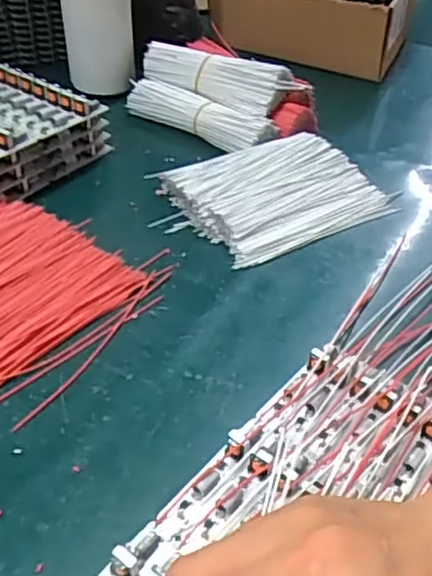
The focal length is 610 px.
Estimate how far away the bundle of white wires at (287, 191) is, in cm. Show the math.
Edges: (165, 231), (367, 177)
Real span ≈ 16.8 cm
Apparent span = sqrt((367 - 165)^2 + (231 - 177)^2) = 209 px
Distance = focal length * real span / apparent span = 610 * 16.8 / 209 = 49.0 cm
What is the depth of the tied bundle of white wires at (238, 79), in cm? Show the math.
Edges: (143, 58), (311, 90)
Real span ≈ 16.0 cm
Apparent span = sqrt((311 - 143)^2 + (90 - 58)^2) = 171 px
Distance = focal length * real span / apparent span = 610 * 16.0 / 171 = 57.1 cm
